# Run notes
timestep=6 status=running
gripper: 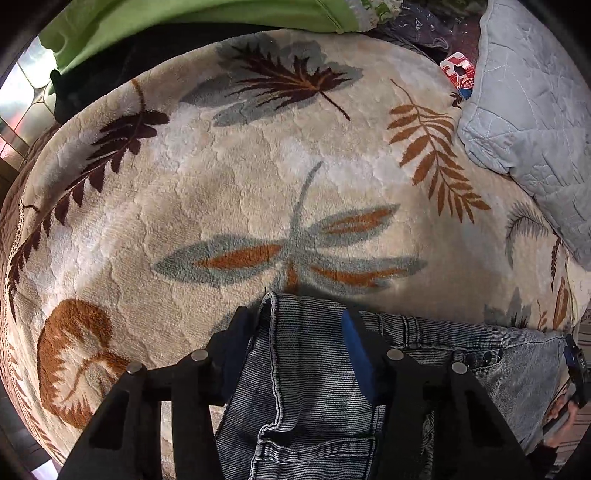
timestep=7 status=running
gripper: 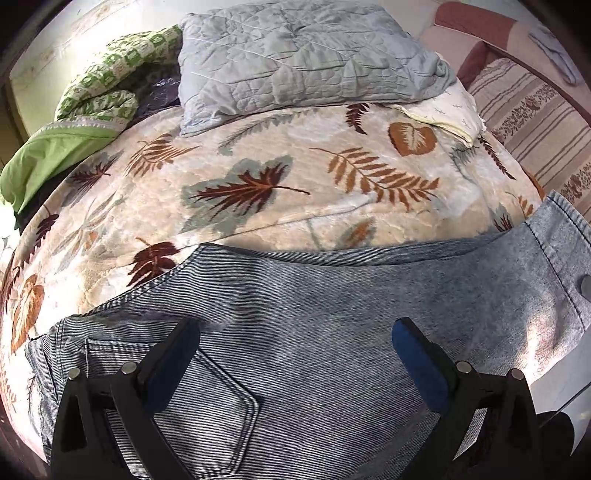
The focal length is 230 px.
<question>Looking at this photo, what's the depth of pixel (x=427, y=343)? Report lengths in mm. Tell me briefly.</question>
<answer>82 millimetres.</answer>
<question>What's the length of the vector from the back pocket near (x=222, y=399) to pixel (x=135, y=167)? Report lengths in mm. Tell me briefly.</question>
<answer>Straight line: 377 millimetres.</answer>
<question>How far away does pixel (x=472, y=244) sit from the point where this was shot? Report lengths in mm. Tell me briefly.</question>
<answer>About 191 millimetres from the camera.</answer>
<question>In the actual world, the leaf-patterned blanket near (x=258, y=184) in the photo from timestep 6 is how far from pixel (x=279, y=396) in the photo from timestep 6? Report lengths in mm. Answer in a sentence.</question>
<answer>They're about 127 millimetres apart.</answer>
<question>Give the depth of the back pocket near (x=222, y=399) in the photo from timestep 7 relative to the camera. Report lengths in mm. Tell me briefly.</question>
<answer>Close to 121 millimetres.</answer>
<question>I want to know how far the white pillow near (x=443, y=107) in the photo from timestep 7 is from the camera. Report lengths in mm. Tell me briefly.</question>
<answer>Close to 351 millimetres.</answer>
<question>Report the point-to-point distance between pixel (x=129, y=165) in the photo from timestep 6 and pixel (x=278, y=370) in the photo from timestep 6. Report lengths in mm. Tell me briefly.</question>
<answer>~172 millimetres</answer>
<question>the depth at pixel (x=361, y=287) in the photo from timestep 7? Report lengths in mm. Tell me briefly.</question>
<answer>Approximately 169 millimetres.</answer>
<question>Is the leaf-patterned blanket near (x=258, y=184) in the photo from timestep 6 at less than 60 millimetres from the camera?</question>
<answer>no</answer>
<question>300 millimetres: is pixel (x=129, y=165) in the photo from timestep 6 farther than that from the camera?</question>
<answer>no</answer>
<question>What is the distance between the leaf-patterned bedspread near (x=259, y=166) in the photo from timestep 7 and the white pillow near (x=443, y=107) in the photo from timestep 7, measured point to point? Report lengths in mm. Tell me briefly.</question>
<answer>Around 450 millimetres.</answer>
